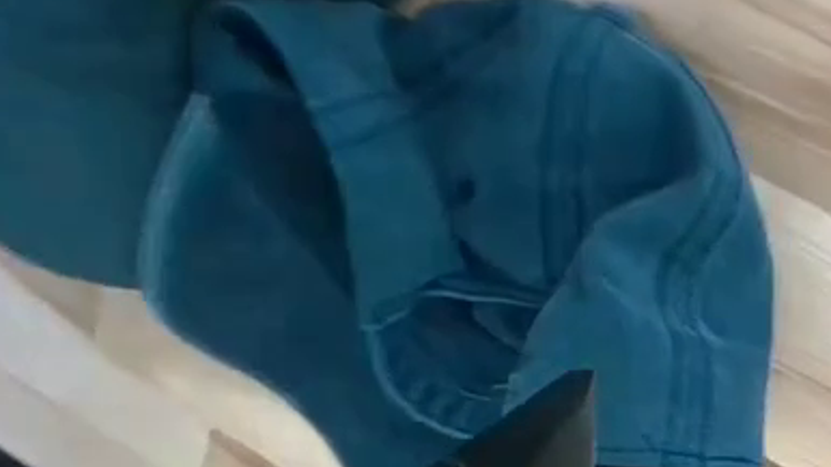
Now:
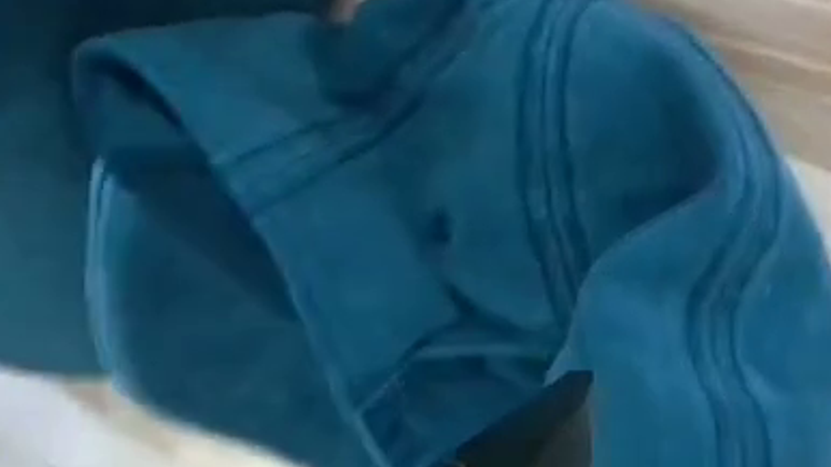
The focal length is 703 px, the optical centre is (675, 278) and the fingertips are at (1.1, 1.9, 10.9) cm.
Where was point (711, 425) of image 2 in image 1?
[670, 349]
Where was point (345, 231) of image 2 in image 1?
[393, 178]
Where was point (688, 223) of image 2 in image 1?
[669, 200]
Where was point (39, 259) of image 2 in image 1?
[111, 171]
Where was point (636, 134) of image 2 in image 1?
[635, 134]
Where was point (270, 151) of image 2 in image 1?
[351, 105]
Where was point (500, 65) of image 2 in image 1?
[538, 67]
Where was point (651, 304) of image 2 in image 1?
[633, 259]
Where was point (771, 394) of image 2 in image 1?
[716, 339]
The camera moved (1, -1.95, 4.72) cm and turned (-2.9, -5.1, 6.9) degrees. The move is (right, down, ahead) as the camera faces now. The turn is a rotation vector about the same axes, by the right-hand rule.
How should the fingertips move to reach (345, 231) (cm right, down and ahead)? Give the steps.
Same point in image 1: (393, 178)
Lens distortion: small
With the camera's turn undone = (393, 178) rotated by (2.9, 5.1, -6.9) degrees = (450, 175)
Disparity in x = 450 − 345 = 105 px
Pixels from centre = 450 − 675 = -225 px
Depth = (focal length × move right − pixels from centre × move ahead) / disparity = (703 × 1 − (-225) × 4.72) / 105 = (703 − (-1062)) / 105 = 1765 / 105 = 16.8 cm
Right of the camera = (x − centre x) × depth / focal length = (345 − 675) × 16.8 / 703 = -7.9 cm
Down from the camera = (y − centre y) × depth / focal length = (231 − 278) × 16.8 / 703 = -1.1 cm
From the fingertips = (right, down, depth) − fingertips = (-7.9, -1.1, 16.8) − (1.1, 1.9, 10.9) = (-9.0, -3.0, 5.9) cm
Between the fingers? no
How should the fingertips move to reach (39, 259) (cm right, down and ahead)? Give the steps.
Same point in image 1: (111, 171)
Lens distortion: small
With the camera's turn undone = (111, 171) rotated by (2.9, 5.1, -6.9) degrees = (194, 204)
Disparity in x = 194 − 39 = 155 px
Pixels from centre = 194 − 675 = -481 px
Depth = (focal length × move right − pixels from centre × move ahead) / disparity = (703 × 1 − (-481) × 4.72) / 155 = (703 − (-2270.32)) / 155 = 2973.32 / 155 = 19.2 cm
Right of the camera ≈ -17.6 cm
Down from the camera ≈ -0.5 cm
From the fingertips = (right, down, depth) − fingertips = (-17.6, -0.5, 19.2) − (1.1, 1.9, 10.9) = (-18.7, -2.4, 8.3) cm
Between the fingers? no
